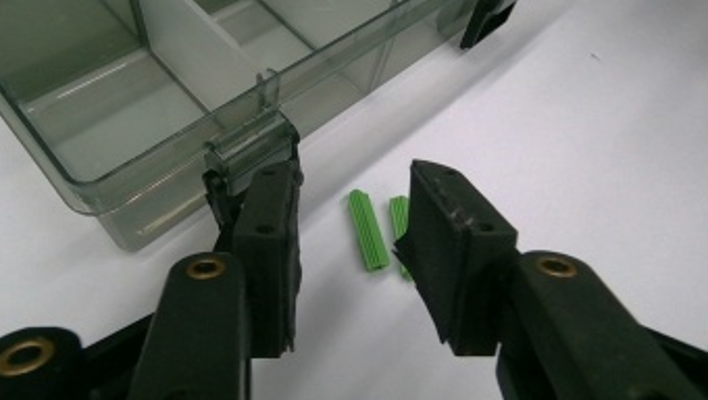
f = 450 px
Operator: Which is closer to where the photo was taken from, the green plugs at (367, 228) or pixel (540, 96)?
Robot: green plugs at (367, 228)
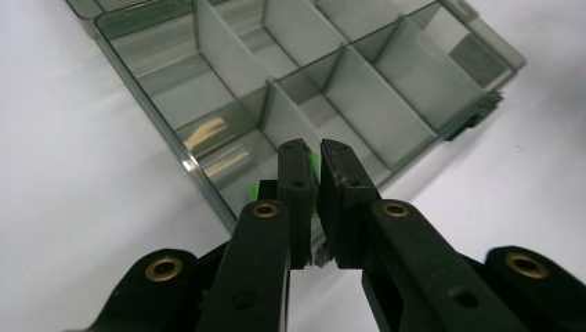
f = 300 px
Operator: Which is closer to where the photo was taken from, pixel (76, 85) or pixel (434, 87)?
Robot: pixel (76, 85)
